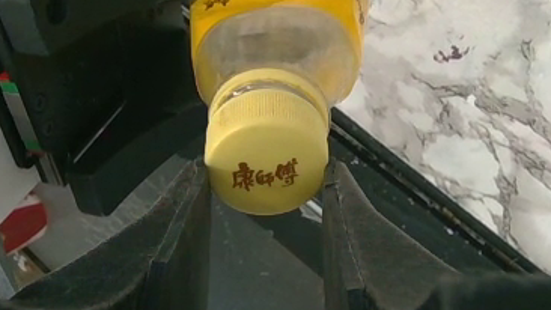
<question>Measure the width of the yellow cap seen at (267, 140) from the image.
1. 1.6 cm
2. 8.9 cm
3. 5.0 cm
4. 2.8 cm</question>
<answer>4.</answer>
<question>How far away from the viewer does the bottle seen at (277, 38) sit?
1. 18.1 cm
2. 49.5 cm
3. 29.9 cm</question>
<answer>1.</answer>
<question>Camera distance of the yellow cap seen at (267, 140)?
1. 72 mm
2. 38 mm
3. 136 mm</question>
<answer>3.</answer>
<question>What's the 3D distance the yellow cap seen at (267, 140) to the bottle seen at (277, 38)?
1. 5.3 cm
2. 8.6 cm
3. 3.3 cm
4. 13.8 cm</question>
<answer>1.</answer>
